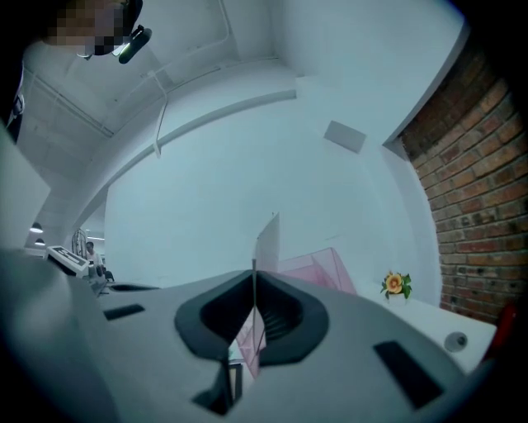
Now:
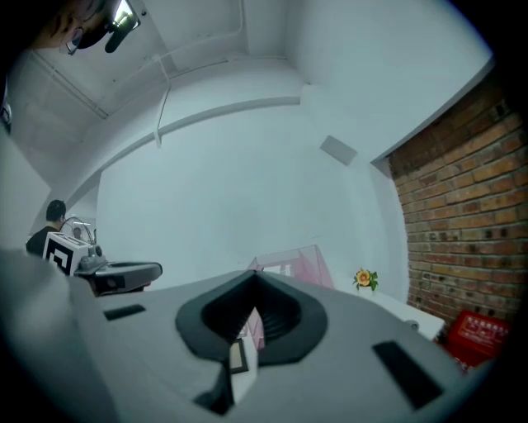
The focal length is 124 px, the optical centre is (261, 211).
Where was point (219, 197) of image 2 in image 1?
[218, 202]
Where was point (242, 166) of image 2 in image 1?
[241, 166]
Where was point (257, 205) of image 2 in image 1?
[259, 206]
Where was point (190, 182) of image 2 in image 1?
[189, 188]
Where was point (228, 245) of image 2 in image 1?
[229, 254]
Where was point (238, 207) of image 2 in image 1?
[238, 211]
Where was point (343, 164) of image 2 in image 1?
[353, 152]
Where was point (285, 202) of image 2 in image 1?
[290, 201]
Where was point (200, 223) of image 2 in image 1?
[199, 231]
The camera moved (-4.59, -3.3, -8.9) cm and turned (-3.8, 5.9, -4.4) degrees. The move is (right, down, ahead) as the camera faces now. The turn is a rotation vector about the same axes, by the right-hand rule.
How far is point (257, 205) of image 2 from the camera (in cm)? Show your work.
In image 1: (259, 206)
Lens distortion: small
Corrected for the turn = (259, 206) rotated by (3.8, -5.9, 4.4) degrees = (247, 197)
Shift in x = 247 - 257 = -10 px
Pixels from centre = 247 - 261 = -14 px
Depth = (focal length × move right - pixels from centre × move ahead) / shift = (124 × (-4.59) - (-14) × (-8.9)) / (-10) = (-569.16 - 124.6) / (-10) = -693.76 / (-10) = 69.4 cm
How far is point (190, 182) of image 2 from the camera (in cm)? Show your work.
In image 1: (189, 188)
Lens distortion: too large to triangulate
Depth by eye ≈ 72.0 cm
